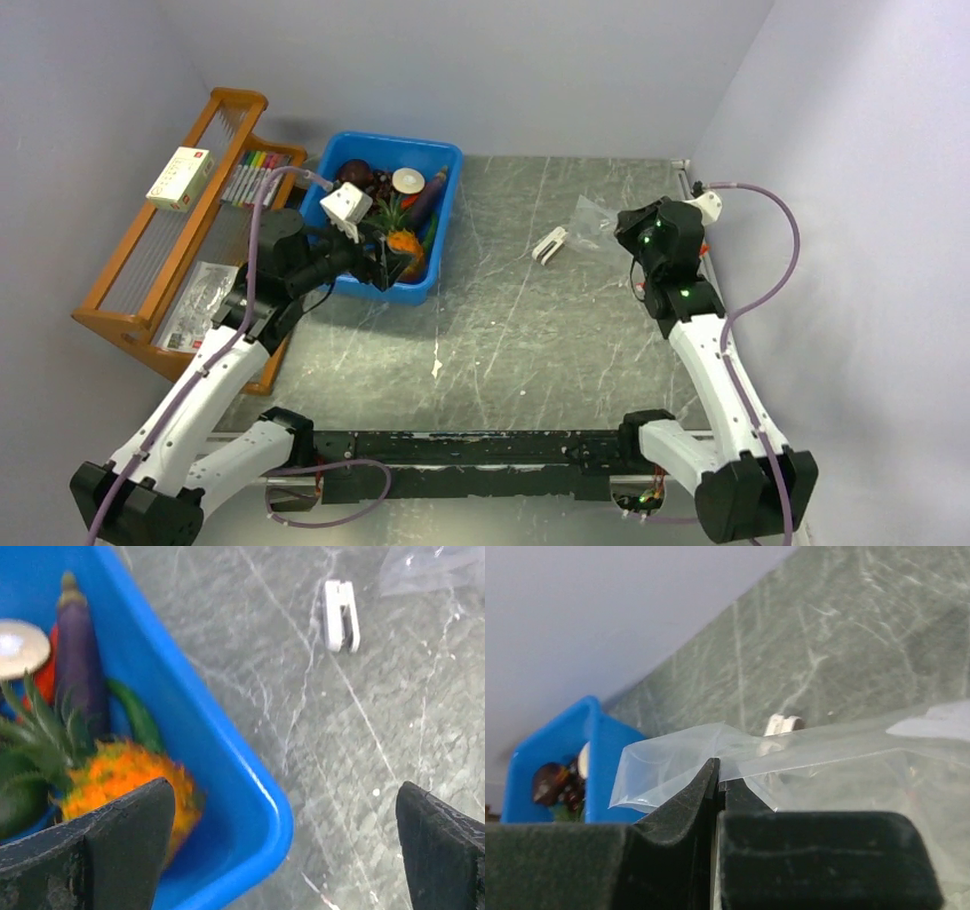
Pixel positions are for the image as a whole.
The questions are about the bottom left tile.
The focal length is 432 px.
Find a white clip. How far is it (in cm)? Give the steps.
Position in the image: (340, 613)
Endpoints: (322, 618), (357, 614)
Span in pixels = sqrt((357 - 322)^2 + (618 - 614)^2) = 35 px
Physical span: about 4.3 cm
Distance from the camera = focal length * physical span / span in pixels = 432 * 4.3 / 35 = 53.1 cm
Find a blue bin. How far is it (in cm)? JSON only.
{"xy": [212, 861], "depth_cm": 39.7}
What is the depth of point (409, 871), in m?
0.133
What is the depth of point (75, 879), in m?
0.087
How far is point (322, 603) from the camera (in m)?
0.568
